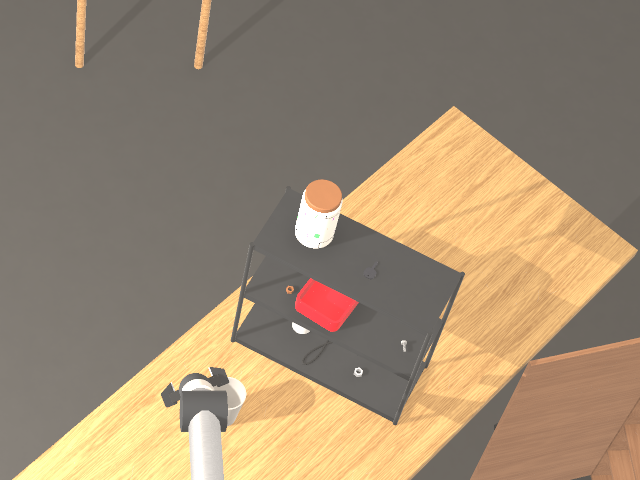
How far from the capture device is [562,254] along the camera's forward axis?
4.34m

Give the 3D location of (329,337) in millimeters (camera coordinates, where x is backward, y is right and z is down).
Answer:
(-3852, 22, 222)

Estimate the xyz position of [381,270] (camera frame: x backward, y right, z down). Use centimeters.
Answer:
(-372.3, 13.5, 6.7)

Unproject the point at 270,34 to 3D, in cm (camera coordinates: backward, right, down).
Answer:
(-557.4, -16.3, -67.7)

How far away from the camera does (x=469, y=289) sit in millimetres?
4241

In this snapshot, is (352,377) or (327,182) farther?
(352,377)

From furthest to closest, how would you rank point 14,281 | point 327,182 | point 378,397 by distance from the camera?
point 14,281 > point 378,397 > point 327,182

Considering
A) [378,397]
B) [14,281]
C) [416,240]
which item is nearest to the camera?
[378,397]

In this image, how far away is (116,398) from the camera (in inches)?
154.86

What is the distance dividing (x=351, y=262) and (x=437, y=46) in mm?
2072

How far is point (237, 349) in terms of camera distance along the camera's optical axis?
405.1cm

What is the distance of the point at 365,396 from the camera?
4.01 m

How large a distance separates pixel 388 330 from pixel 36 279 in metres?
1.45

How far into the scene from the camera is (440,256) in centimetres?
428.3

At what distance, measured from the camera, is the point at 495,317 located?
420.6cm

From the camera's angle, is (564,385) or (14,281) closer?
(564,385)

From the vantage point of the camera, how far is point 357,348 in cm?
384.2

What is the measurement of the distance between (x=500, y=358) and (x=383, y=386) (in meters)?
0.32

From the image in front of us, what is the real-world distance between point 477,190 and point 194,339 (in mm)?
880

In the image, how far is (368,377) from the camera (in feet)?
13.25

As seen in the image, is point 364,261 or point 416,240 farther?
point 416,240

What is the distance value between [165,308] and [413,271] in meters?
1.38

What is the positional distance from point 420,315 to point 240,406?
487 millimetres
